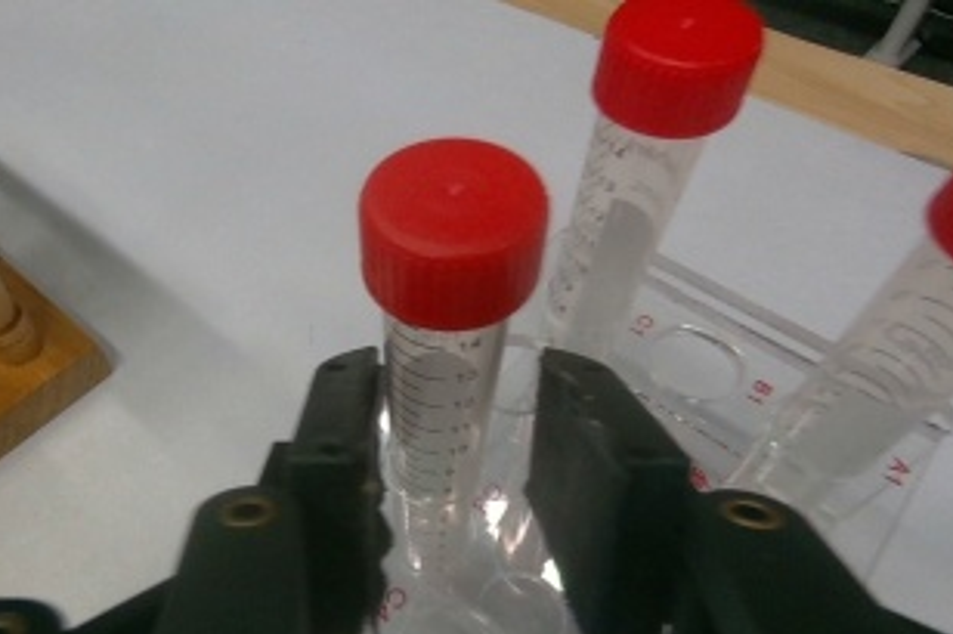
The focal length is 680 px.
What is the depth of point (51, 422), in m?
0.209
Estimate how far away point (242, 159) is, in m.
0.281
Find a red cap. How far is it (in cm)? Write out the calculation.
Location: (453, 199)
Edge pixels: (453, 140), (453, 329)
Apparent span = 329 - 140 = 189 px
Physical span ≈ 1.7 cm
Distance = focal length · physical span / apparent span = 680 · 1.7 / 189 = 6.1 cm
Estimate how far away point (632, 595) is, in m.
0.075
